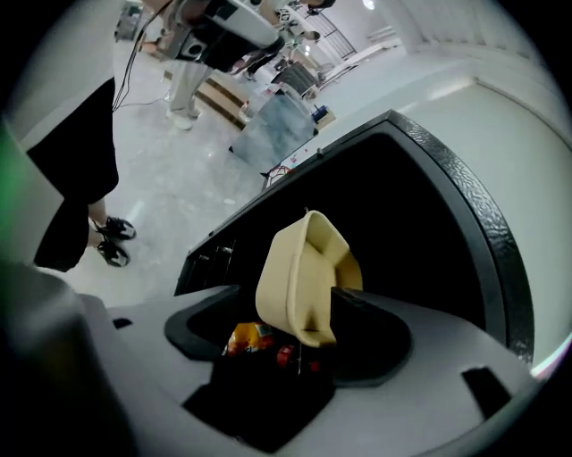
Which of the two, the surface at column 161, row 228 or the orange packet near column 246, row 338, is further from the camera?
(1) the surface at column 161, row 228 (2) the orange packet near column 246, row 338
(1) the surface at column 161, row 228
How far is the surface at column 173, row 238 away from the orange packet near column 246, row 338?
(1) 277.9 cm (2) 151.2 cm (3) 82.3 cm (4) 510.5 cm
(3) 82.3 cm
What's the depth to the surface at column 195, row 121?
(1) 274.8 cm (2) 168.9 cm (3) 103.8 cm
(3) 103.8 cm
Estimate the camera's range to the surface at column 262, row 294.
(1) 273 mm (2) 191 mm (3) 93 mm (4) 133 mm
(3) 93 mm
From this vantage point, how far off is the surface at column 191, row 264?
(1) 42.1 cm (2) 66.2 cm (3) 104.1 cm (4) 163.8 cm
(2) 66.2 cm
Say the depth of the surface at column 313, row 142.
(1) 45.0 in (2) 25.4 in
(1) 45.0 in
